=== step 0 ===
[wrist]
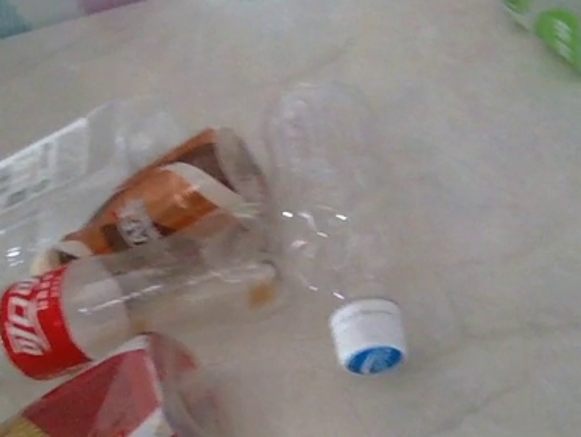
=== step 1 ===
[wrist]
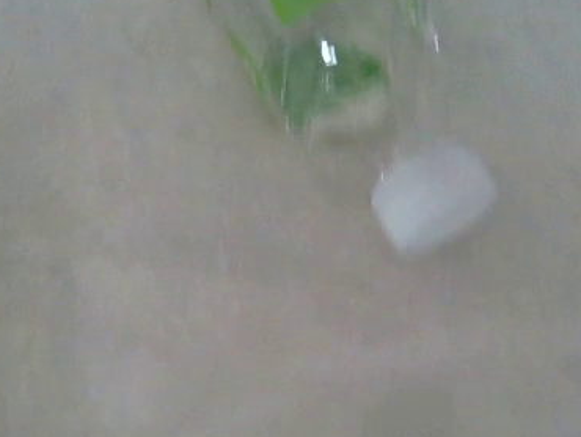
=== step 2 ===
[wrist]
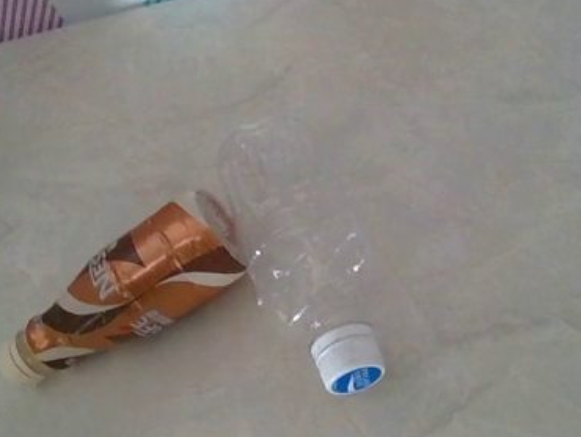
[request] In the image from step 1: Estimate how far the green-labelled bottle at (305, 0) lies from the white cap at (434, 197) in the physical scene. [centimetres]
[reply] Roughly 6.4 cm in a straight line.
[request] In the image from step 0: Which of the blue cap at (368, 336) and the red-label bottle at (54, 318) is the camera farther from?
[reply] The red-label bottle, by depth.
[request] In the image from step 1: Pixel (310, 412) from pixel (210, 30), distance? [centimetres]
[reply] About 15.0 cm.
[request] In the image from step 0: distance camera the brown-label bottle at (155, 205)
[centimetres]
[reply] I'd estimate 34.7 cm.
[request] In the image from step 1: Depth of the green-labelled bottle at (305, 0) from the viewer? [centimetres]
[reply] I'd say 17.4 cm.
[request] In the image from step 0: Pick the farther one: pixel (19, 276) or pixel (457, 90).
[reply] The farther one is pixel (19, 276).
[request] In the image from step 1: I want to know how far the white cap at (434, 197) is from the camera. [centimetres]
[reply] It's roughly 16.9 cm from the lens.
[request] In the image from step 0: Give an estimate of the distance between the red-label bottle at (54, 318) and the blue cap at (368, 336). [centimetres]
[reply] The distance is about 17.2 cm.
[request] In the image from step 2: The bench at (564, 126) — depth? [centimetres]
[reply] The depth is 36.6 cm.
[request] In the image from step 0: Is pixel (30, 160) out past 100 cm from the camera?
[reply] Nope
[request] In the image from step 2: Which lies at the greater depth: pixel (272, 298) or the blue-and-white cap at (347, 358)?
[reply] That would be pixel (272, 298).
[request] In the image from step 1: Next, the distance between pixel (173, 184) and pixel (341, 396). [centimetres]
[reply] About 9.7 cm.
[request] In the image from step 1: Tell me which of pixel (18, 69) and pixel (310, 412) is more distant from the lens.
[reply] Pixel (18, 69) is deeper.
